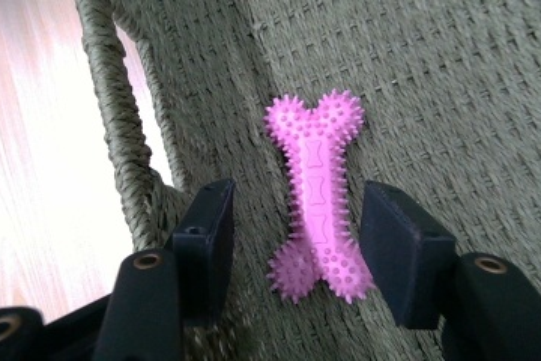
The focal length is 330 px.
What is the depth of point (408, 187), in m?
0.195
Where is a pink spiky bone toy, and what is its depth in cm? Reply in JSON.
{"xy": [319, 193], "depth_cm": 17.5}
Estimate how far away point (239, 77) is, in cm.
22.4
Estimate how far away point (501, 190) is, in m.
0.186
